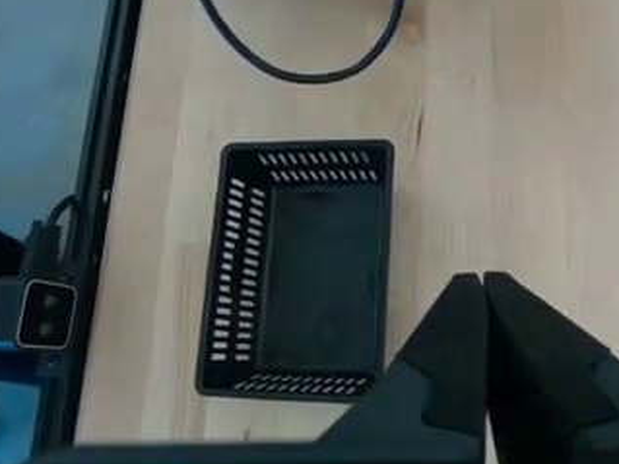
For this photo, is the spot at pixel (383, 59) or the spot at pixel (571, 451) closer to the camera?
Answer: the spot at pixel (571, 451)
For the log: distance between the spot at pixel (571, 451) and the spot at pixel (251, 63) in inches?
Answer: 18.1 in
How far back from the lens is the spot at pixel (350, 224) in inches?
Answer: 17.3 in
